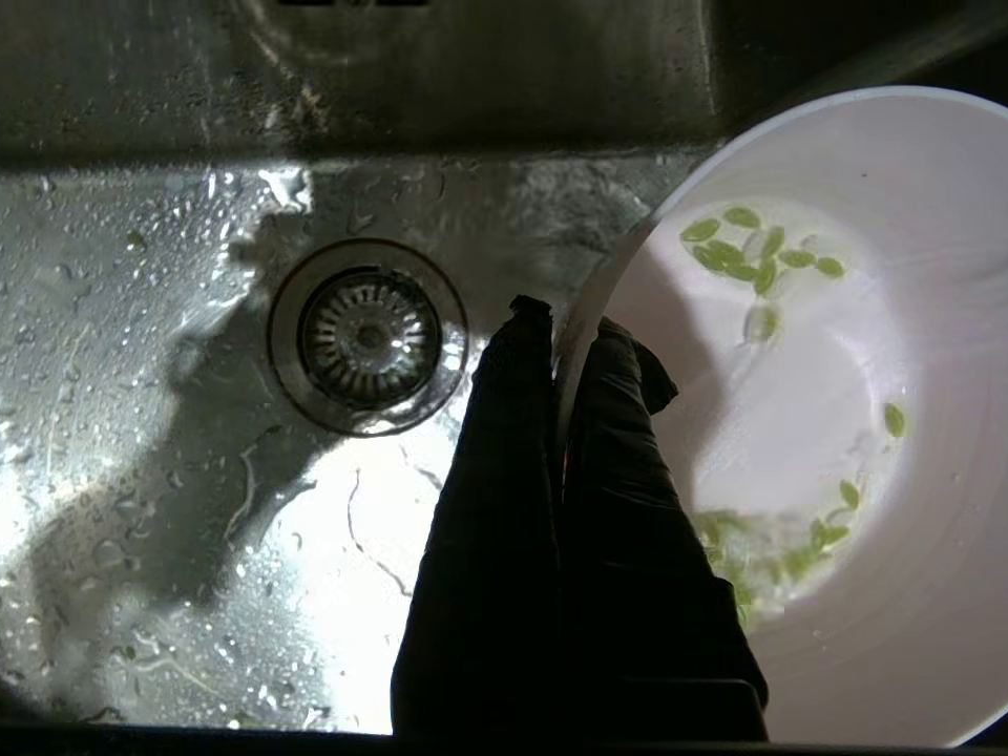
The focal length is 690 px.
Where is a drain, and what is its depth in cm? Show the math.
Position in the image: (368, 332)
Edges: (269, 337), (465, 337)
Span in pixels = 465 − 269 = 196 px
Real span ≈ 11.2 cm
Depth = focal length × real span ÷ span in pixels = 690 × 11.2 ÷ 196 = 39.4 cm
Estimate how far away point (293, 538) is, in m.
0.40
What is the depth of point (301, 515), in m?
0.40
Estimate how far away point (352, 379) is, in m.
0.40
